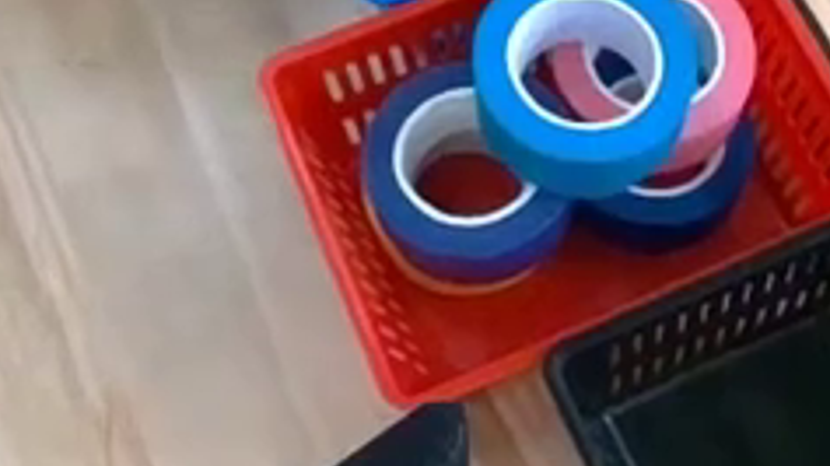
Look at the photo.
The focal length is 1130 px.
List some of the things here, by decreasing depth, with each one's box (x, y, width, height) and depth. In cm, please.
1. blue tape roll: [578, 119, 178, 133]; 34.6 cm
2. blue tape roll: [361, 63, 210, 221]; 33.0 cm

